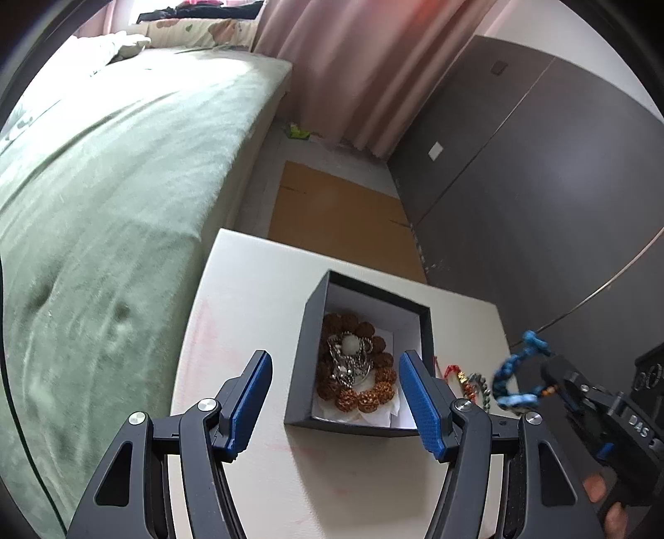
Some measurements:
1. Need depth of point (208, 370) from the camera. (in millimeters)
~176 millimeters.
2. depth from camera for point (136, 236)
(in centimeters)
~20.2 centimeters.
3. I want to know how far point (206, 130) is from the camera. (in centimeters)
~34.9 centimeters.
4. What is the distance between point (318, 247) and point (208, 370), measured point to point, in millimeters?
~786 millimeters.
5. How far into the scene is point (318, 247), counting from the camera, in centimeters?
~93.1 centimeters.
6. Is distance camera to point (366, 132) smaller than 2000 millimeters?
Yes.
